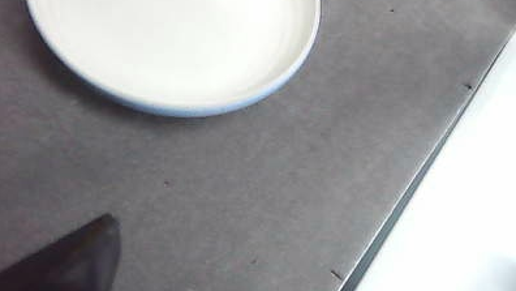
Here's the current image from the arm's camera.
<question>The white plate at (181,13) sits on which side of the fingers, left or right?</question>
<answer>Left</answer>
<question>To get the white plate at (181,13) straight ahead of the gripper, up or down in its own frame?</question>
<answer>Down</answer>
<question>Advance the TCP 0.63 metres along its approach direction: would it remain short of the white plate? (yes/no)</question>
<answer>No</answer>
